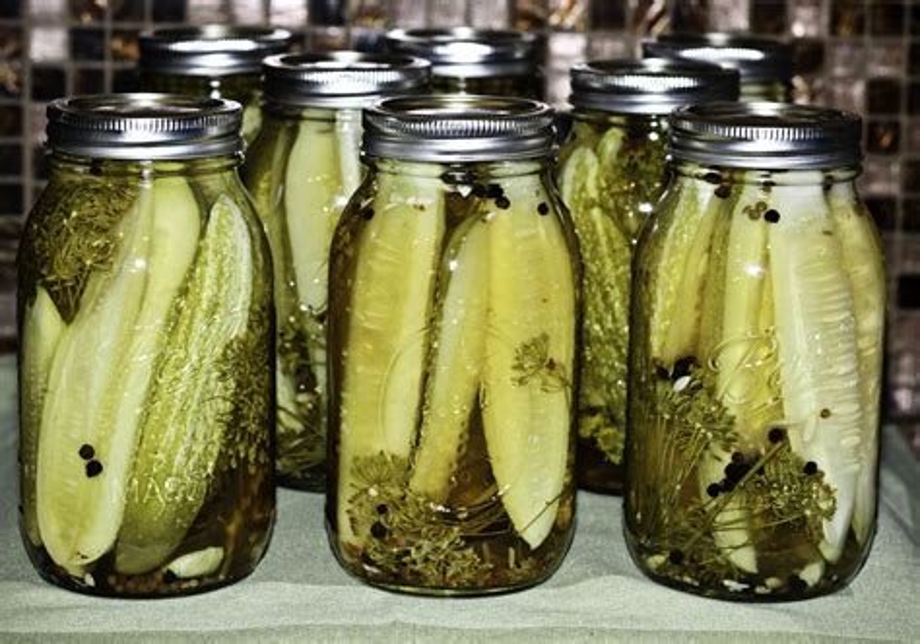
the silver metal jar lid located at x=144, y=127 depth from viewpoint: 116 centimeters
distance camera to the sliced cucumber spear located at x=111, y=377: 117 centimeters
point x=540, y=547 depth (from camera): 120 centimeters
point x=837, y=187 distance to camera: 119 centimeters
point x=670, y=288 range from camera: 120 centimeters
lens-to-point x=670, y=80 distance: 129 centimeters
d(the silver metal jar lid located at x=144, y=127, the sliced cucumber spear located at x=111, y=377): 10 centimeters
